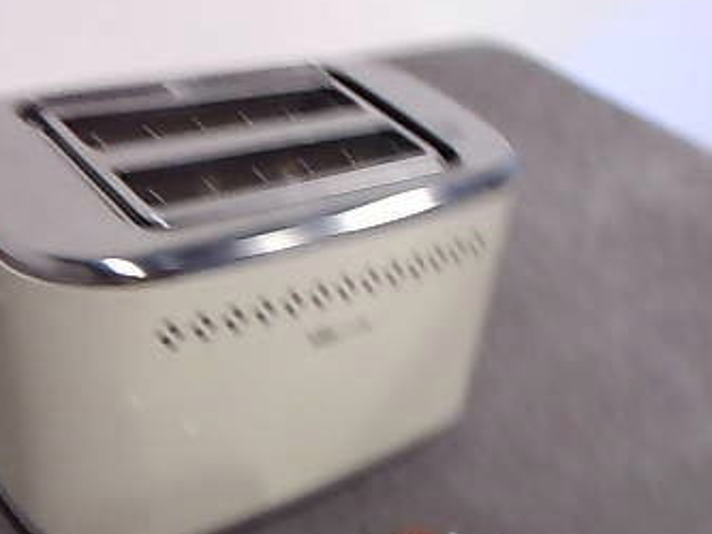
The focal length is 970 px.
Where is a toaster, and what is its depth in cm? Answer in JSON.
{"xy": [217, 283], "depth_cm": 36.8}
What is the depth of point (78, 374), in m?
0.37
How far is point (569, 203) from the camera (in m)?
0.84
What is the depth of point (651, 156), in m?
0.95
